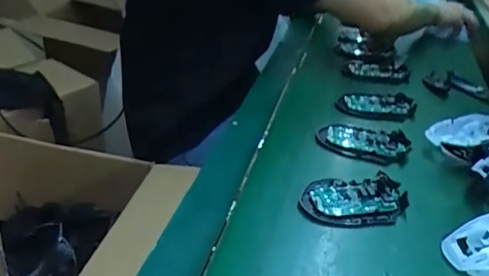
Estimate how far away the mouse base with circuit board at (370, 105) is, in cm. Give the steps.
Endpoints: (335, 106), (416, 106)
Actual size ≈ 12.1 cm
Apparent size = 416 - 335 = 81 px
Focal length ≈ 470 px
Distance = focal length × actual size / apparent size = 470 × 12.1 / 81 = 70.2 cm
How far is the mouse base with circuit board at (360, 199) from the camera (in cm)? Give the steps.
Endpoints: (298, 203), (407, 197)
Actual size ≈ 11.7 cm
Apparent size = √((407 - 298)² + (203 - 197)²) = 109 px
Distance = focal length × actual size / apparent size = 470 × 11.7 / 109 = 50.4 cm
